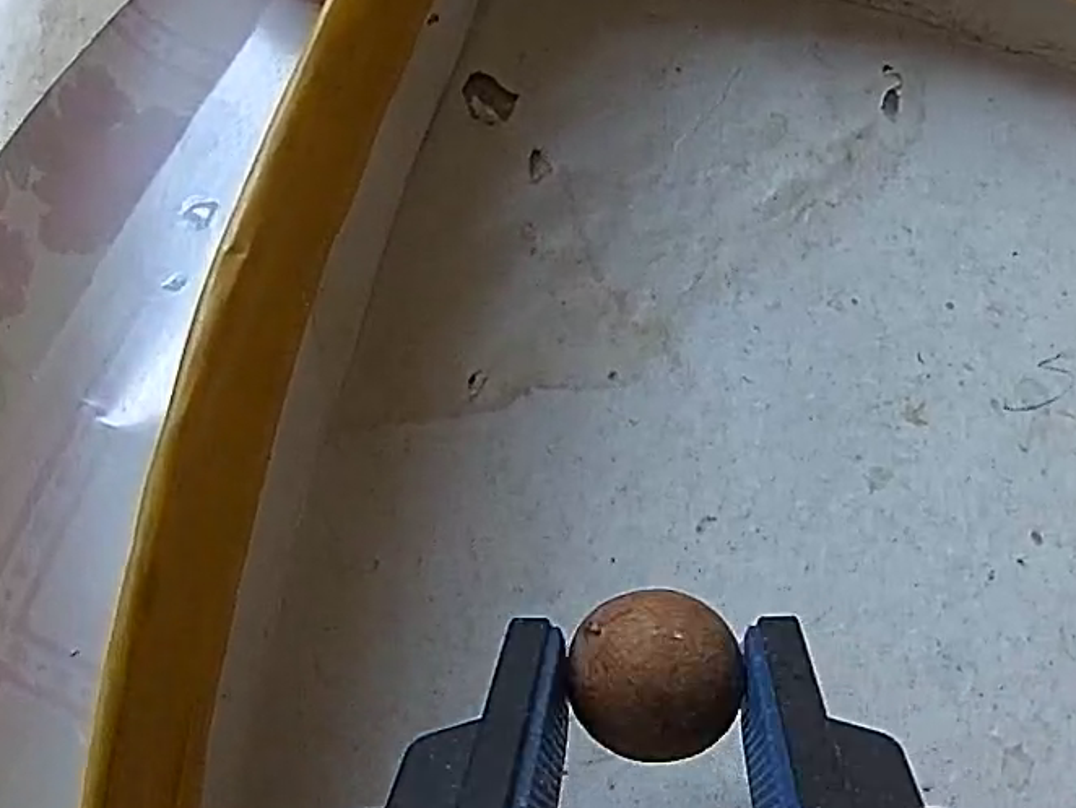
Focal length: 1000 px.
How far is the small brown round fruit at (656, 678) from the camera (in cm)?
11.5
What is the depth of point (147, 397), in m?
0.166
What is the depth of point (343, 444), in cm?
15.9
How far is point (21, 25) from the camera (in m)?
0.224
